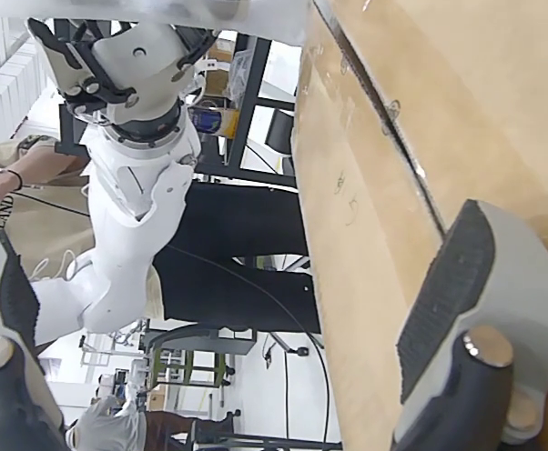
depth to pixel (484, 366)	0.072 m
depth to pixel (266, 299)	0.961 m
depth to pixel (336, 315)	0.211 m
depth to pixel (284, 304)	0.975 m
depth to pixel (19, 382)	0.071 m
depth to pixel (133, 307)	0.574 m
